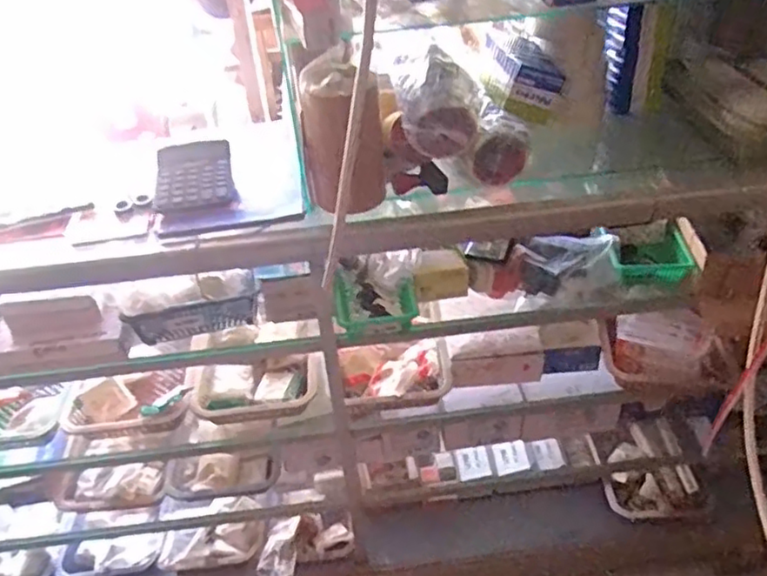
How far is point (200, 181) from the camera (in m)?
1.00
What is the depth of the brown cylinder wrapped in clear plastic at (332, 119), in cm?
95.5
